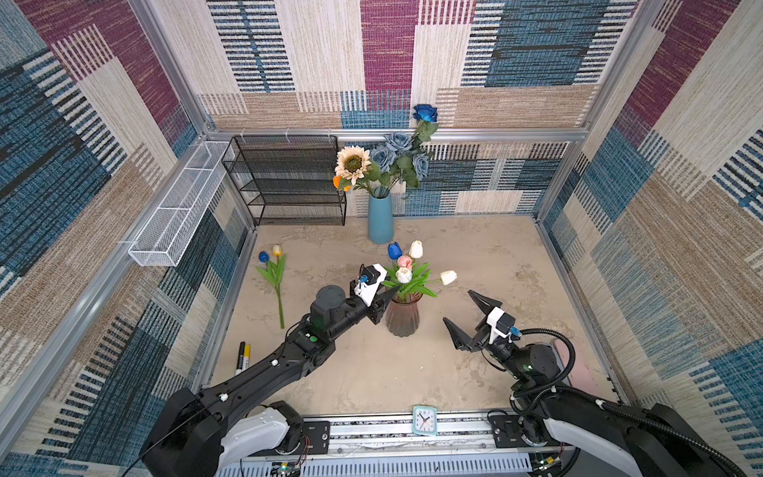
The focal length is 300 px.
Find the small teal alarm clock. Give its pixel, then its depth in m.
(424, 418), 0.756 m
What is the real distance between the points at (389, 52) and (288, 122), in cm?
37.3
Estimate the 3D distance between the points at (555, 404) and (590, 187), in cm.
72.2
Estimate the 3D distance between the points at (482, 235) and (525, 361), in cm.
66.0
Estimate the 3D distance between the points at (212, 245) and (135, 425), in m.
0.514
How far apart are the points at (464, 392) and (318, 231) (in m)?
0.764
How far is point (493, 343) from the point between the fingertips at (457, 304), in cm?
11.5
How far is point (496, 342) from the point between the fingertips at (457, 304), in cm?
11.8
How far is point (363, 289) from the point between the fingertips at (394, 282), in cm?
13.4
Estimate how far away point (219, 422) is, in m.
0.413
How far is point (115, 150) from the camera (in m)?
0.639
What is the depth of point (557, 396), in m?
0.592
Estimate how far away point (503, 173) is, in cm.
114.0
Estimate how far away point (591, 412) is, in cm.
52.2
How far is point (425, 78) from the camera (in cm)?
86.0
